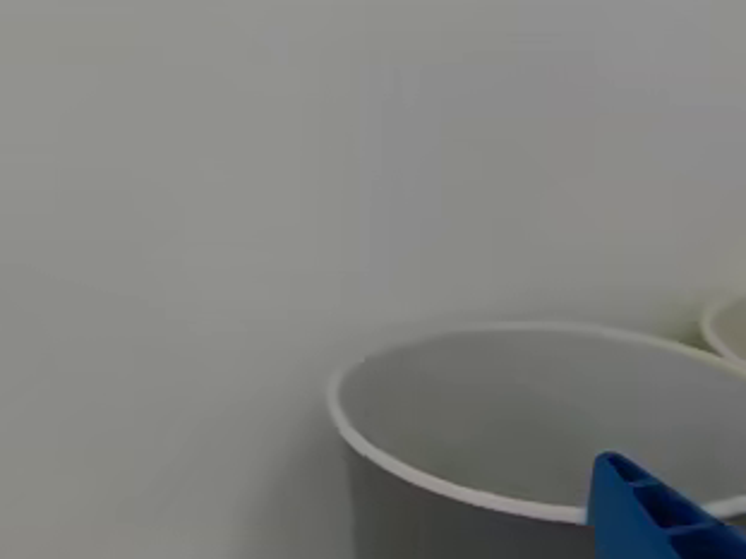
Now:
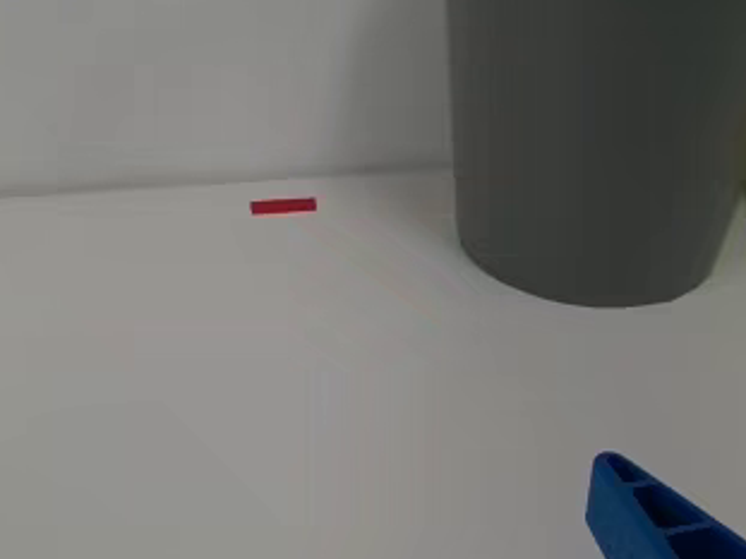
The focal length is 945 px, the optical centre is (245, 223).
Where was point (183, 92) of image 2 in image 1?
out of view
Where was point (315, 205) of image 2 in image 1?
out of view
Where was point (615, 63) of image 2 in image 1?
out of view
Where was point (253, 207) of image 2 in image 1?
out of view
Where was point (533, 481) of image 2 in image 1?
out of view
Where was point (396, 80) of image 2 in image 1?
out of view
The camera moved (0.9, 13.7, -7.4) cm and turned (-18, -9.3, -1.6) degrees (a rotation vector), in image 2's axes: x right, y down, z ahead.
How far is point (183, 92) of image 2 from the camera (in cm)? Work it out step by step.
In image 1: out of view, so can't triangulate
Estimated depth ≈ 65.0 cm
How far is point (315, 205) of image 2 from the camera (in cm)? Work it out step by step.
In image 1: out of view, so can't triangulate
Estimated depth ≈ 65.2 cm
